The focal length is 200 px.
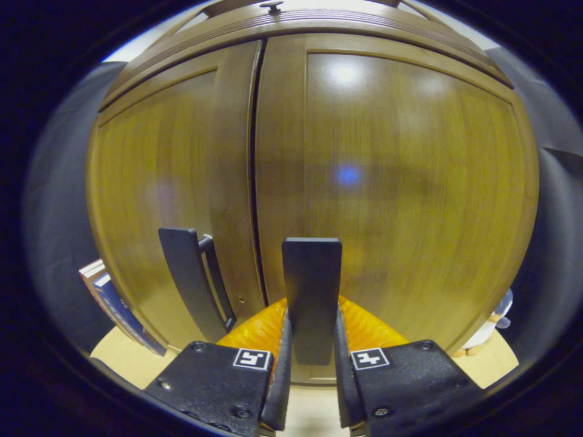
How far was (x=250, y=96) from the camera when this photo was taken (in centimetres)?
10.8

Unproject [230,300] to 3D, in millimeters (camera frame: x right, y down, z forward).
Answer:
(-61, 89, 167)

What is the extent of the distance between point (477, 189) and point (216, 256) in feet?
0.738

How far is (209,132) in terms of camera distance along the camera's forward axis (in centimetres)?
12.0

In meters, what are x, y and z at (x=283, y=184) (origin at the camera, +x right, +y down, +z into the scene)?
(-0.006, -0.025, 0.126)

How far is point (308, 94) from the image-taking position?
0.104m

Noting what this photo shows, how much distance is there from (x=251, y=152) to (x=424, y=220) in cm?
13.4

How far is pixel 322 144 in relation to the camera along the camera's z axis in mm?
114

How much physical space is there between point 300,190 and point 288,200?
1.1 cm

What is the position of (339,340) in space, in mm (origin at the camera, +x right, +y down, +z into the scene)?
(23, 72, 80)

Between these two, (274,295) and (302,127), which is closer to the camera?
(302,127)

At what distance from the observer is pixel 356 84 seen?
9.6 cm

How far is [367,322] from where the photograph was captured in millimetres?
95

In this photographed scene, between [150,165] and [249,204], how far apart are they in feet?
0.355

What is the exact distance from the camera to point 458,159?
0.323ft

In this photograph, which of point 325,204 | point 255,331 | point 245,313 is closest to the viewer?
point 255,331

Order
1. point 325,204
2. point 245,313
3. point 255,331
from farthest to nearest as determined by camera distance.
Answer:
point 245,313 → point 325,204 → point 255,331

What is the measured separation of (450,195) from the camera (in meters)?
0.108

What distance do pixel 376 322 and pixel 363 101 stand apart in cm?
16.0

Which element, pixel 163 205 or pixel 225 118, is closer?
pixel 225 118

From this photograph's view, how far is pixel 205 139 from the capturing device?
12.2 centimetres

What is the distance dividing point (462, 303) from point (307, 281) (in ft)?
0.638
